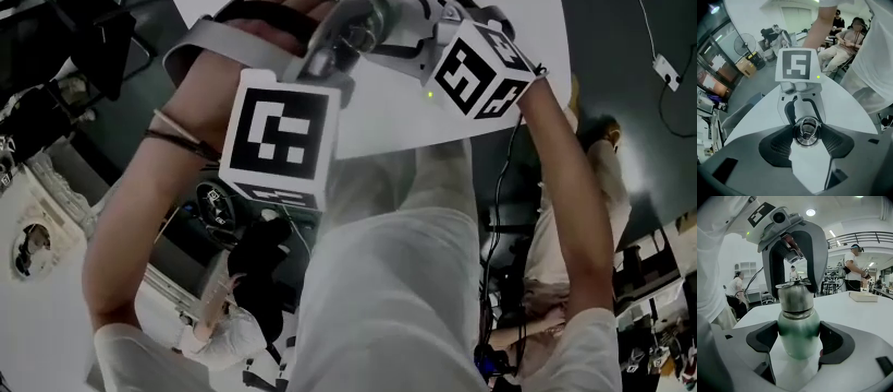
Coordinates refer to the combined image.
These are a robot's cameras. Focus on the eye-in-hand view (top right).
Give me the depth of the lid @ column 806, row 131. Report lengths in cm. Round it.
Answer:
About 8 cm.
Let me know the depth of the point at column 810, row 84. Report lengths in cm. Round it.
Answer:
About 12 cm.
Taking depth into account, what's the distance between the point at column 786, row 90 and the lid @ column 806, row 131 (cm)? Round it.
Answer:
About 8 cm.
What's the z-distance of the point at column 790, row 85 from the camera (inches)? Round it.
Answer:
About 4 in.
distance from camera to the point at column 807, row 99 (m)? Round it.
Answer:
About 0.13 m.
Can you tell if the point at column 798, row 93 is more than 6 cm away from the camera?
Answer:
Yes.
